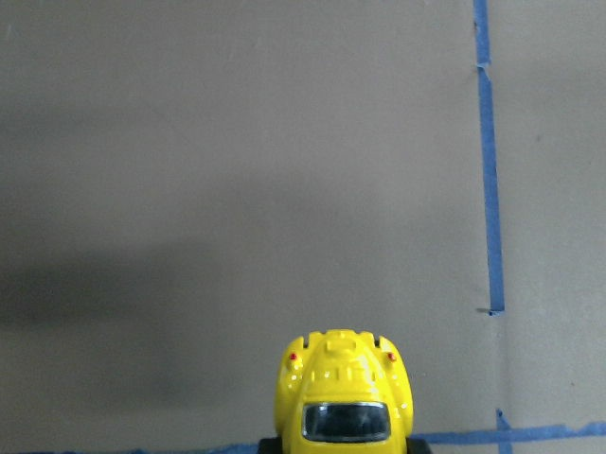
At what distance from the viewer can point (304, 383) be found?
13.6cm

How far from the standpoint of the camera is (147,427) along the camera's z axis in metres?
0.269

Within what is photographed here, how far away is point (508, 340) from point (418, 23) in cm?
21.0

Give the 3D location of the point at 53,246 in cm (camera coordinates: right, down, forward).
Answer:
(-15.5, 1.3, 27.1)

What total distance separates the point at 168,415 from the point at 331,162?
18.8 cm

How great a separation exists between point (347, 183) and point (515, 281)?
12.3cm

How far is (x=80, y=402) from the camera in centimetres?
26.9

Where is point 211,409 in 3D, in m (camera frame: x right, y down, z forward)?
(-0.057, 0.114, 0.271)

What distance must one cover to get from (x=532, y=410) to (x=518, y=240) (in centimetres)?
10.8

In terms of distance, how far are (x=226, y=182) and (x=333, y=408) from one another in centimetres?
17.8

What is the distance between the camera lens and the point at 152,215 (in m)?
0.273

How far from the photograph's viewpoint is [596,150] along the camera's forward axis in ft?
0.918

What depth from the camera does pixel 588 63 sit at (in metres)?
0.281

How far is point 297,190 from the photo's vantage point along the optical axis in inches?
10.82

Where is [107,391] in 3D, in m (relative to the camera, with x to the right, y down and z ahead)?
(-0.121, 0.103, 0.270)

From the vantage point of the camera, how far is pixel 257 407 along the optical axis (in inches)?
10.68

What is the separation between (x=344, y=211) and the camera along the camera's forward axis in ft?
0.903

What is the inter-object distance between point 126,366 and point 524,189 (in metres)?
0.274
